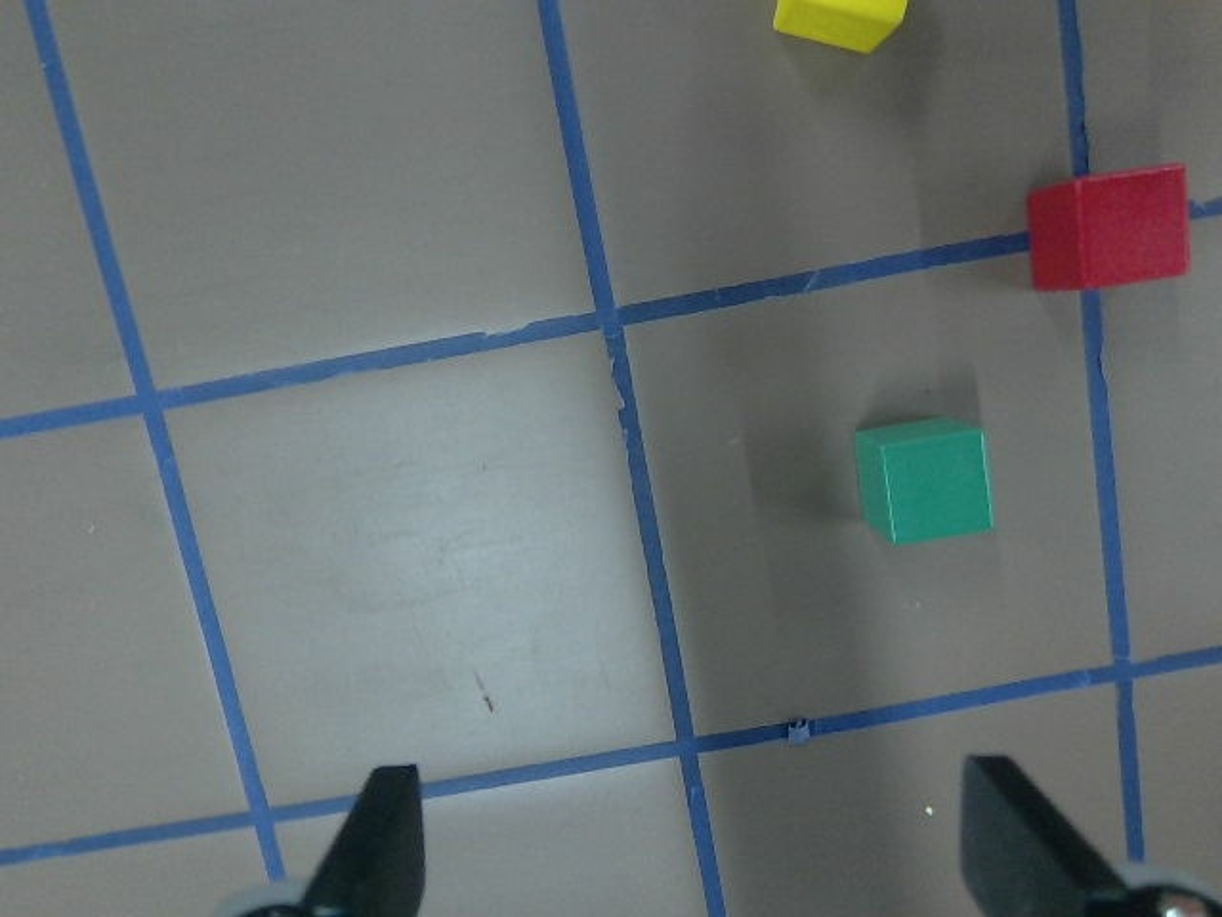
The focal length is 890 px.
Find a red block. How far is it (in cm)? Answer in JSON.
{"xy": [1104, 230], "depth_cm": 40.4}
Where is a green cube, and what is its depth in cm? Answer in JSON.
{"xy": [923, 472], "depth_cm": 42.0}
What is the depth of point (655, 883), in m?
0.505
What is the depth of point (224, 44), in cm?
43.6
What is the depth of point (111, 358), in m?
0.458
